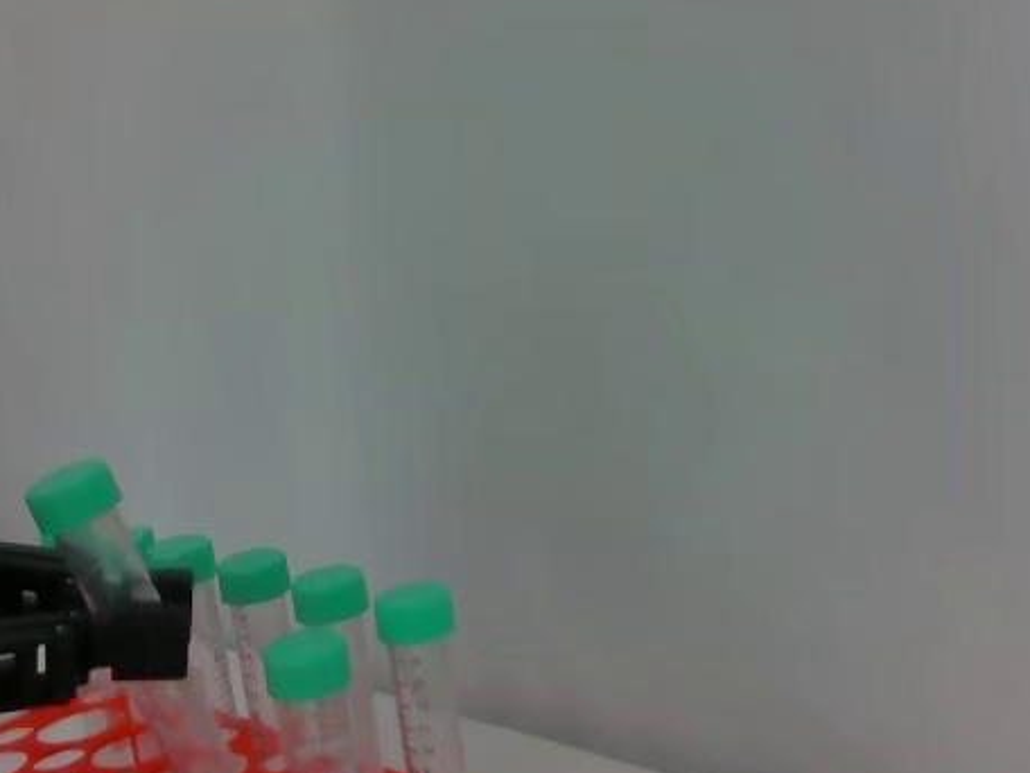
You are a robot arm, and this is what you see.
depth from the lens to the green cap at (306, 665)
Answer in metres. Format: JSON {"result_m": 0.340}
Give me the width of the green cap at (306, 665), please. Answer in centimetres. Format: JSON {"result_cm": 2.1}
